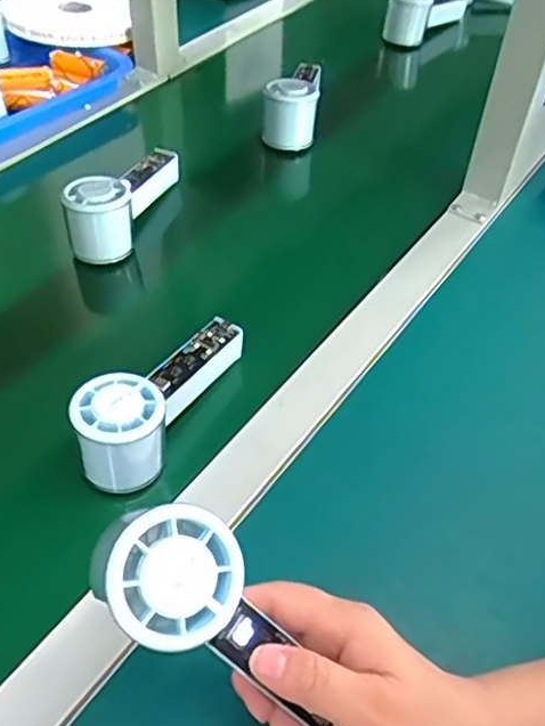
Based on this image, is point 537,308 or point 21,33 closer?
point 537,308

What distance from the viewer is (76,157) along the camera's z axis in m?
0.830

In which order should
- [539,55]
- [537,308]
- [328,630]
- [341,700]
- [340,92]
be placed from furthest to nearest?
[340,92] → [537,308] → [539,55] → [328,630] → [341,700]

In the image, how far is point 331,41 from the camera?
1.402 meters

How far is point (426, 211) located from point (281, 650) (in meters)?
0.549

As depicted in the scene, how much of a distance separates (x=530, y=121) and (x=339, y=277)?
344 millimetres

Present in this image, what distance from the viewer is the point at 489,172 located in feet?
2.137

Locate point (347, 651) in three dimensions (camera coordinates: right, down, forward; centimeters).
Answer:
(3.3, 12.9, 30.6)

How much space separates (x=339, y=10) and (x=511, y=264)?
84.7 centimetres

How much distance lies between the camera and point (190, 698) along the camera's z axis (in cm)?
34.5

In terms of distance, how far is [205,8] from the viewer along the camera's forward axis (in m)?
1.026

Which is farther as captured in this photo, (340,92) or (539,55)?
(340,92)

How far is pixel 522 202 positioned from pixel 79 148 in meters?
0.515

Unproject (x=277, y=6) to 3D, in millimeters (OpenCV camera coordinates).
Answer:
(7, -545, 1046)

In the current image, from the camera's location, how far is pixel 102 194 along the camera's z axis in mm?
570

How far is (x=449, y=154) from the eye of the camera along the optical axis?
2.181 feet

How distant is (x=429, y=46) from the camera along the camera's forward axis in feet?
3.398

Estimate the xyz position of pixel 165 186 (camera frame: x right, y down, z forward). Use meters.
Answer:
(-0.105, -0.173, 0.666)

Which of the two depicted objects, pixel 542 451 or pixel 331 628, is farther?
pixel 542 451

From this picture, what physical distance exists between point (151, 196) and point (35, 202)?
22.2 cm

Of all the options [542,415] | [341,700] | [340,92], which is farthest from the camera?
[340,92]

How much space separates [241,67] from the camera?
1.064 meters

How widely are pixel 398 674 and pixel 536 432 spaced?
57.8 cm
